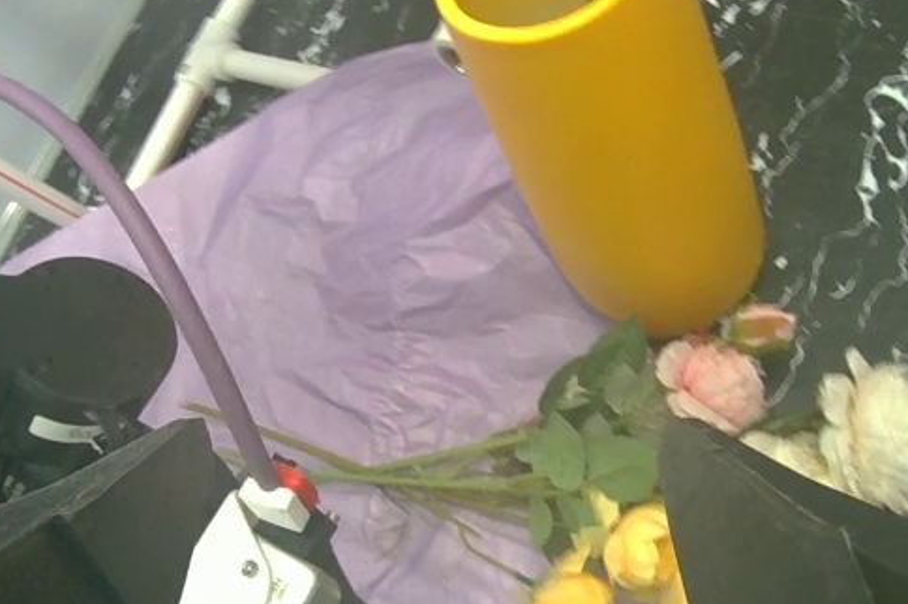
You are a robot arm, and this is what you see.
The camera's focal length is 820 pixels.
Suppose the picture is shown in a mirror. Does the vase then appear on the left?
=> Yes
For 'the gripper does not have the vase on its ___ side' to be inaccurate in the camera view, which word goes in the blank, left or right?
=> Right
